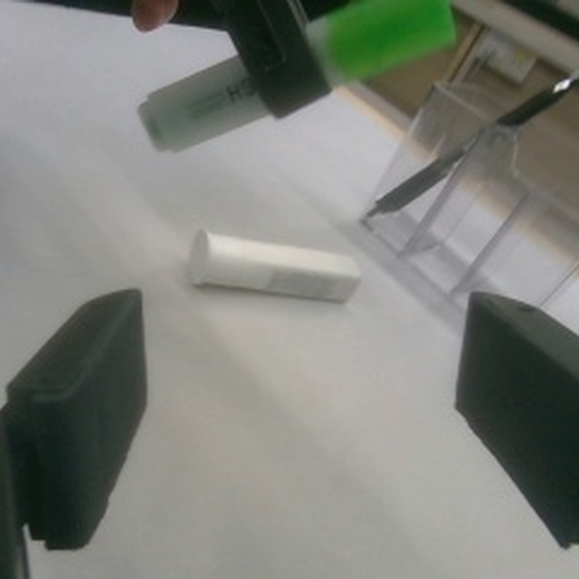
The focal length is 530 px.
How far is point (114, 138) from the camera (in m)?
0.331
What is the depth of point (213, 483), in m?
0.183
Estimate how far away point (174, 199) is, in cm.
30.6
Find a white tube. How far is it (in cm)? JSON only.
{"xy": [273, 266], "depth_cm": 25.8}
